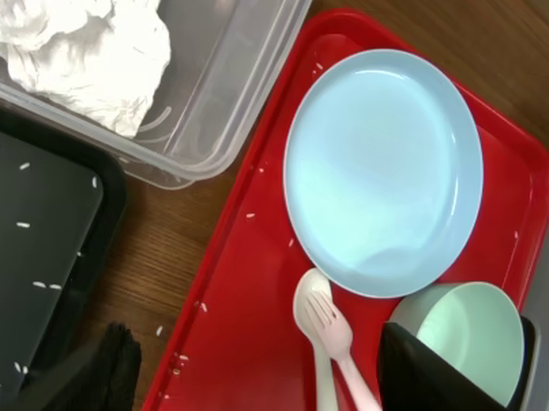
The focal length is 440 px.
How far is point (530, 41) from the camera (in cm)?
41.8
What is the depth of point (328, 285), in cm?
32.5
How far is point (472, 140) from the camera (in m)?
0.362
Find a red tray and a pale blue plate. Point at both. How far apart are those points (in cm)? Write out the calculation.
Red tray: pixel (234, 379), depth ~ 30.3 cm
Pale blue plate: pixel (383, 154), depth ~ 34.7 cm
Gap in the image plane ~ 19.5 cm
Depth gap = 34.7 - 30.3 = 4.4 cm
Straight-line distance = sqrt(gap in the image plane**2 + depth gap**2) = sqrt(19.5**2 + 4.4**2) = 20.0 cm
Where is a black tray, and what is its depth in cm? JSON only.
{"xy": [61, 195], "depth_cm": 25.9}
